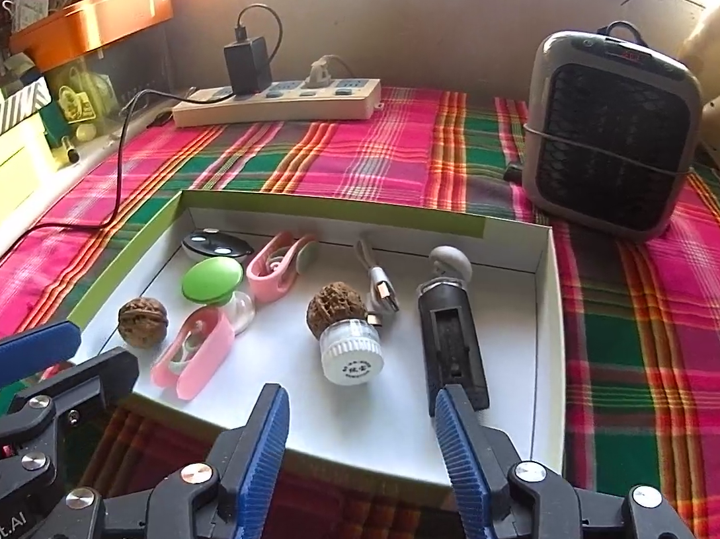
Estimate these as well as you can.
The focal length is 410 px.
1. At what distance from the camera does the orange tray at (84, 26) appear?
354 millimetres.
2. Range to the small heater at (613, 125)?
197 millimetres.
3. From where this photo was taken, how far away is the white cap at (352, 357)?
171 millimetres.
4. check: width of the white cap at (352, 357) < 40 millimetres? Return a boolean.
True
